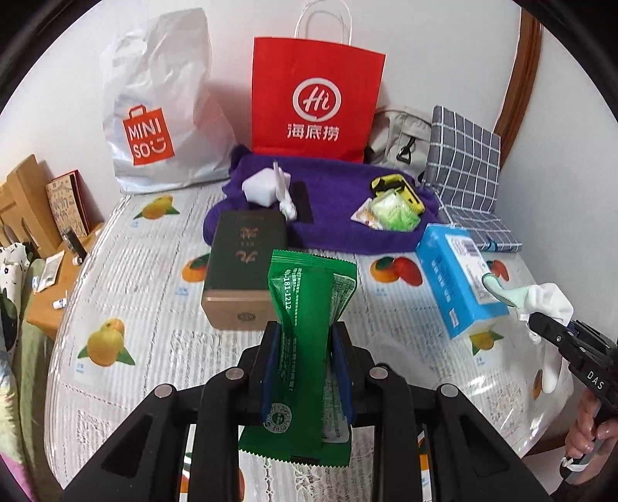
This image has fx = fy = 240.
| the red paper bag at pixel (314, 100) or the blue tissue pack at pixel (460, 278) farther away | red paper bag |
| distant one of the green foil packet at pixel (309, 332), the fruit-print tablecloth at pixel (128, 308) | fruit-print tablecloth |
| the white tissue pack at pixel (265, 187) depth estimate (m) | 0.33 |
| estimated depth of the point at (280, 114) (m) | 0.36 |
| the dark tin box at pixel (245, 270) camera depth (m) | 0.21 |
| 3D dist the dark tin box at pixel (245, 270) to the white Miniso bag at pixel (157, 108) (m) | 0.28 |
